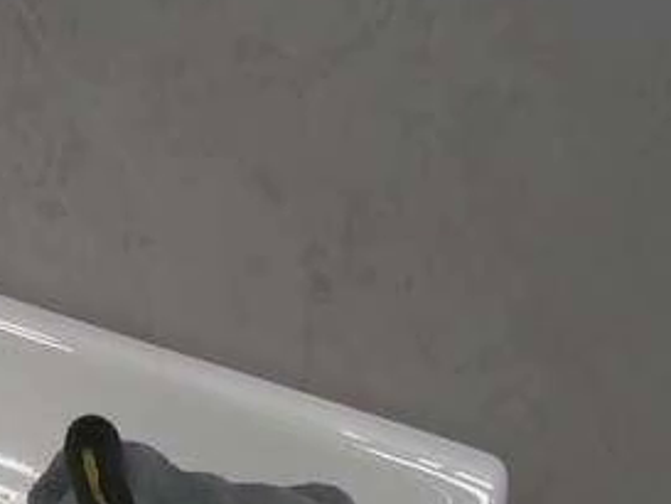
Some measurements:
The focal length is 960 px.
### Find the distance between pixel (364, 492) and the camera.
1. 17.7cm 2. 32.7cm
2

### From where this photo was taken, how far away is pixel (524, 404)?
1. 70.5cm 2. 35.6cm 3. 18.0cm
2

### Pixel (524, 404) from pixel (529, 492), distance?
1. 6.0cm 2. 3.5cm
2

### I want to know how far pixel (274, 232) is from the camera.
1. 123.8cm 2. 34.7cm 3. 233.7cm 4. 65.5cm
2

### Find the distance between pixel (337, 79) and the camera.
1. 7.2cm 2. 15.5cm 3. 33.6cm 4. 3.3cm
3

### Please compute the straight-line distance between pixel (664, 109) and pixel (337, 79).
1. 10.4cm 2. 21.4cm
1

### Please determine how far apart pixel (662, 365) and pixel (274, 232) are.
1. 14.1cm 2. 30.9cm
1

